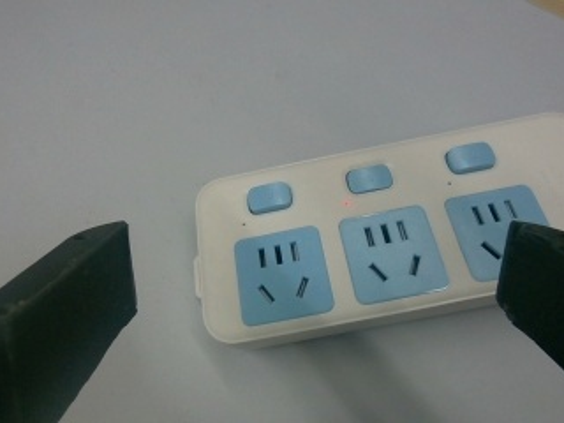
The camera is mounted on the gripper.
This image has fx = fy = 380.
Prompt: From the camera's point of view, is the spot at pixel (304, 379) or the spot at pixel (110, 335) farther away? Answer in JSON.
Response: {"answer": "spot at pixel (304, 379)"}

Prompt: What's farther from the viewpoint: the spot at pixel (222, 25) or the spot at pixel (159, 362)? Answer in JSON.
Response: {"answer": "spot at pixel (222, 25)"}

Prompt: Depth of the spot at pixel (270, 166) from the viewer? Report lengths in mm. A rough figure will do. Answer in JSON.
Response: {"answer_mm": 201}

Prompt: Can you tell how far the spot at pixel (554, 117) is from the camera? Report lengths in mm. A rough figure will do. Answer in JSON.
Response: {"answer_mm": 159}

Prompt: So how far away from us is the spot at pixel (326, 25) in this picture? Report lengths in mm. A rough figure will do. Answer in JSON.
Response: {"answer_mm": 241}

